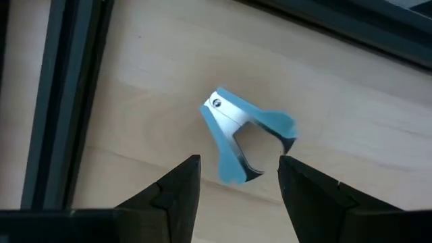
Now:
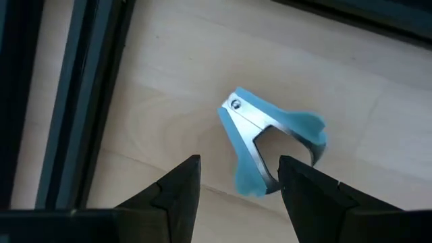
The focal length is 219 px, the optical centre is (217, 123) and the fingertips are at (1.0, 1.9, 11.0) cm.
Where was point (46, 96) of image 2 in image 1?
[24, 95]
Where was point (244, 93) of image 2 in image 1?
[224, 93]
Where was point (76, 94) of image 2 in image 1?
[59, 94]
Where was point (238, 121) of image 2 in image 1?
[219, 118]
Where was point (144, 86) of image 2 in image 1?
[127, 84]
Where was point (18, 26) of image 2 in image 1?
out of view
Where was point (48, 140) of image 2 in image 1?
[31, 140]
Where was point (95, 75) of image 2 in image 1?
[79, 75]
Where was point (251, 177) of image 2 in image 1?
[232, 167]
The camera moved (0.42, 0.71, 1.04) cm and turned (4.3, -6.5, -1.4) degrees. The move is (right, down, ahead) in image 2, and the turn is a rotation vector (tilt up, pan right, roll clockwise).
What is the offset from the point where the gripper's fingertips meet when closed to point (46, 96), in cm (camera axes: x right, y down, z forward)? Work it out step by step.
In image 1: (24, 95)
Lens distortion: small
Without the rotation = (24, 95) rotated by (-4.3, 6.5, 1.4) degrees = (66, 109)
Shift in x = 66 - 46 = 20 px
Pixels from centre = 66 - 217 = -151 px
Depth = (focal length * move right - pixels from centre * move ahead) / shift = (219 * 0.42 - (-151) * 1.04) / 20 = (91.98 - (-157.04)) / 20 = 249.02 / 20 = 12.5 cm
Right of the camera = (x - centre x) * depth / focal length = (46 - 217) * 12.5 / 219 = -9.8 cm
Down from the camera = (y - centre y) * depth / focal length = (96 - 123) * 12.5 / 219 = -1.5 cm
Offset = (right, down, depth) - fingertips = (-9.8, -1.5, 12.5) - (1.0, 1.9, 11.0) = (-10.8, -3.4, 1.5) cm
Would closing now pinch that exact spot? no
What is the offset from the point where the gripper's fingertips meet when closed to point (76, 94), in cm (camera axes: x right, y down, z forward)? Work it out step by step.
In image 1: (59, 94)
Lens distortion: small
Without the rotation = (59, 94) rotated by (-4.3, 6.5, 1.4) degrees = (96, 109)
Shift in x = 96 - 76 = 20 px
Pixels from centre = 96 - 217 = -121 px
Depth = (focal length * move right - pixels from centre * move ahead) / shift = (219 * 0.42 - (-121) * 1.04) / 20 = (91.98 - (-125.84)) / 20 = 217.82 / 20 = 10.9 cm
Right of the camera = (x - centre x) * depth / focal length = (76 - 217) * 10.9 / 219 = -7.0 cm
Down from the camera = (y - centre y) * depth / focal length = (94 - 123) * 10.9 / 219 = -1.4 cm
Offset = (right, down, depth) - fingertips = (-7.0, -1.4, 10.9) - (1.0, 1.9, 11.0) = (-8.0, -3.3, -0.1) cm
Would closing now pinch that exact spot? no
